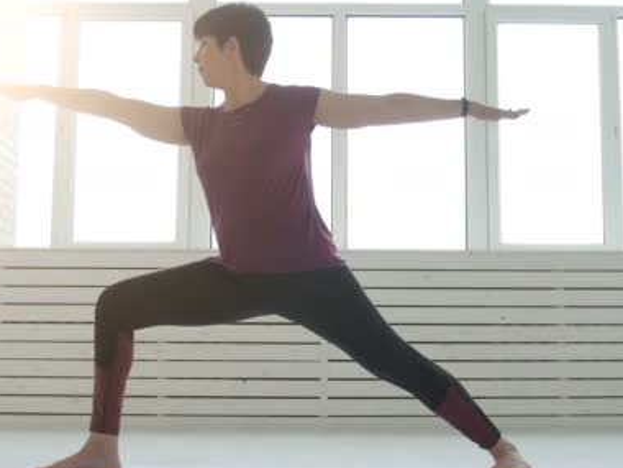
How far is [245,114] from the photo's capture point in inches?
83.3

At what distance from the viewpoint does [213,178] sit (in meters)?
2.08

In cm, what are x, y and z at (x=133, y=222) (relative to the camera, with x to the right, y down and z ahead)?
(-93, -6, 453)

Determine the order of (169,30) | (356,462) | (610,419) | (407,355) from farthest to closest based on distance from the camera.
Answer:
(169,30) → (610,419) → (356,462) → (407,355)

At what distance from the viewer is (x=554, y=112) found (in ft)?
15.0

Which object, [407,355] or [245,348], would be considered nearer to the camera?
[407,355]

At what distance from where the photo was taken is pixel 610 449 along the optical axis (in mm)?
3065

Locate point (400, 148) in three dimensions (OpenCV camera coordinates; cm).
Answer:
(48, -46, 457)

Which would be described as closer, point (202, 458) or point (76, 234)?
point (202, 458)

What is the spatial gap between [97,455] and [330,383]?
6.42 feet

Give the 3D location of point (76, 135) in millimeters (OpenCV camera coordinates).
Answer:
(-1247, -522, 4579)

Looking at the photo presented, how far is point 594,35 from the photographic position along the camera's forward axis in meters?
4.60

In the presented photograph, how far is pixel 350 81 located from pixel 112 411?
9.45ft

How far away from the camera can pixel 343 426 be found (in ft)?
13.0

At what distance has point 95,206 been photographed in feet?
14.9

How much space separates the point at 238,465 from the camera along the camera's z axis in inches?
102

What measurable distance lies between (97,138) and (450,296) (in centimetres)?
205

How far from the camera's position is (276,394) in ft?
13.1

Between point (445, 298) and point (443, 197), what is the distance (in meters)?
0.68

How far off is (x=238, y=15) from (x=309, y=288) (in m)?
0.69

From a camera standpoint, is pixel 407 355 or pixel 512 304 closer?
pixel 407 355

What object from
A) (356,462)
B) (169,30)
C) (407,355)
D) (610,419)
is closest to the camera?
(407,355)

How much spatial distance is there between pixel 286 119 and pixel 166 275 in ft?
1.59
